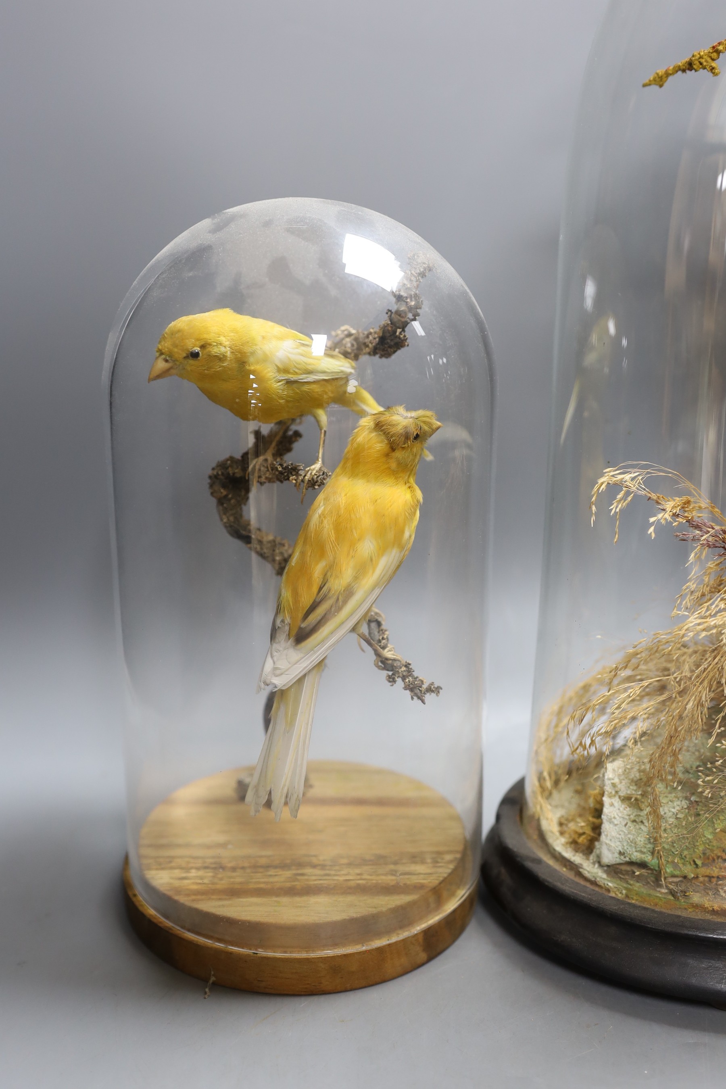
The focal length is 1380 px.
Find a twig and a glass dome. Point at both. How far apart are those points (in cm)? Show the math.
Twig: pixel (284, 472), depth ≈ 43.2 cm
Glass dome: pixel (220, 597), depth ≈ 47.1 cm
Gap in the image plane ≈ 4.7 cm
Depth gap = 47.1 - 43.2 = 3.9 cm
Straight-line distance = √(gap in the image plane² + depth gap²) = √(4.7² + 3.9²) = 6.1 cm
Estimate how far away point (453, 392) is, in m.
0.45
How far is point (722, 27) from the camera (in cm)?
44.5
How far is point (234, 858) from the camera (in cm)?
45.8
